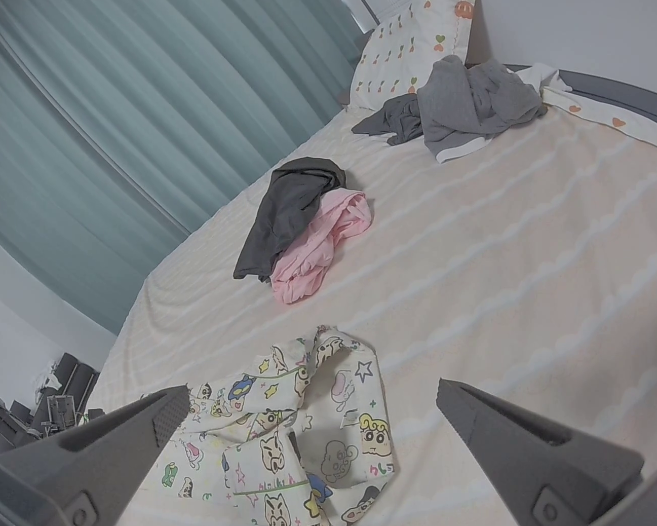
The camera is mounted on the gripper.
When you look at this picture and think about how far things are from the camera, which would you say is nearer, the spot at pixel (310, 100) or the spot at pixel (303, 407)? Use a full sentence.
Of the two, the spot at pixel (310, 100) and the spot at pixel (303, 407), the one nearest the camera is the spot at pixel (303, 407).
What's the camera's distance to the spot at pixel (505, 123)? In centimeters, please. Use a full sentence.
The distance between the camera and the spot at pixel (505, 123) comes out to 41.0 cm.
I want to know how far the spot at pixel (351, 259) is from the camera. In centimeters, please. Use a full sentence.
Along the camera's viewing axis, the spot at pixel (351, 259) is 44.6 cm out.
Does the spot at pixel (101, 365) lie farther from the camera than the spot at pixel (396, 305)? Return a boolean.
True
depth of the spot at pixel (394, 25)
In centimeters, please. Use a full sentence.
The spot at pixel (394, 25) has a depth from the camera of 70.3 cm.
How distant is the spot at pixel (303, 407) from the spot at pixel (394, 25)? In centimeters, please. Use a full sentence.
distance from the spot at pixel (394, 25) to the spot at pixel (303, 407) is roughly 110.9 cm
